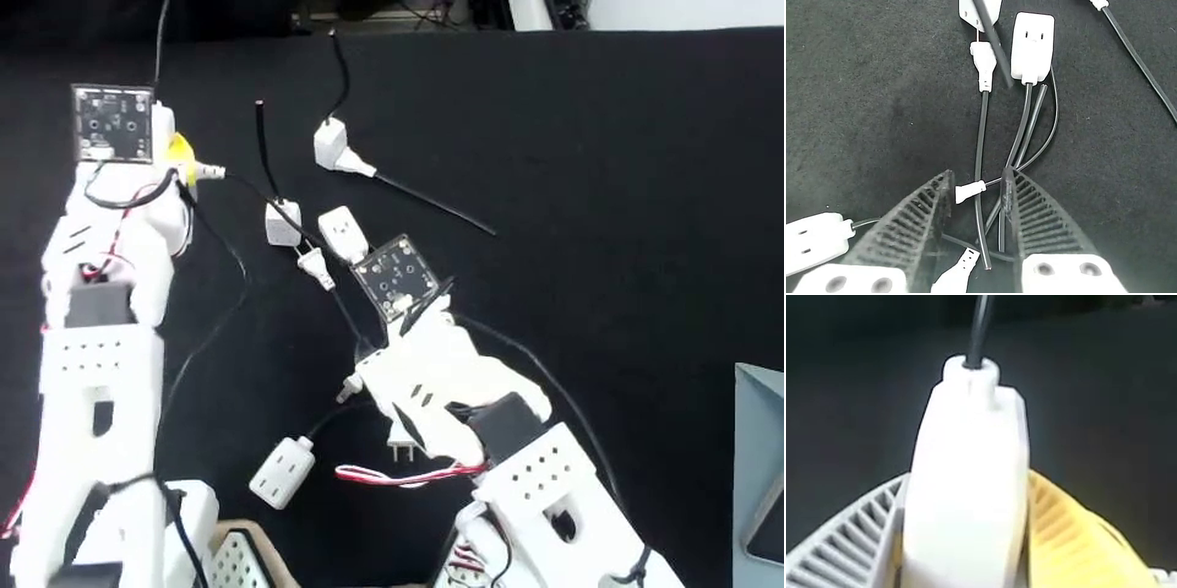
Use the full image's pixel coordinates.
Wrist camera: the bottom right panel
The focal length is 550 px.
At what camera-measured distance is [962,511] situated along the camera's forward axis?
10.8cm

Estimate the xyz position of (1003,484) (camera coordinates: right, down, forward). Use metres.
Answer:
(0.004, 0.008, 0.108)

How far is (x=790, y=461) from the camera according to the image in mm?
358

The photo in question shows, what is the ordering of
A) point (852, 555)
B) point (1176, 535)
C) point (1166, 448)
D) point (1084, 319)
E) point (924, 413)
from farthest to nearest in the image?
point (1084, 319), point (924, 413), point (1166, 448), point (1176, 535), point (852, 555)

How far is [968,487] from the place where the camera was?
0.108m

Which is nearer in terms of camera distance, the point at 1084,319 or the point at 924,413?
the point at 924,413

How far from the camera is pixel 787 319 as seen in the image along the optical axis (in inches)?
17.22

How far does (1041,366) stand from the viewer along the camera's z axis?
39.0 centimetres

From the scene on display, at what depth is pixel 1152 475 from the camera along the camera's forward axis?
1.072ft

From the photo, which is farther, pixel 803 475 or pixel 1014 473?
pixel 803 475

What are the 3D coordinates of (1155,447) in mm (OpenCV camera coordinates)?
(105, 3, 338)

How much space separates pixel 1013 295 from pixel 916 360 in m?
0.119

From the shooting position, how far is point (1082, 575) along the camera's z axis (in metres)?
0.097

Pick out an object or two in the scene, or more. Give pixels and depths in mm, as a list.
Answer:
- white connector (964,516): 108 mm

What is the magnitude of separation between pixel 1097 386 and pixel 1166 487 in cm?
8.6

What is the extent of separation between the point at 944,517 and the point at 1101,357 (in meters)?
0.306

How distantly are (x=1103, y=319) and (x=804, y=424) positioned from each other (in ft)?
0.766

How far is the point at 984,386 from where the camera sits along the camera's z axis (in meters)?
0.115
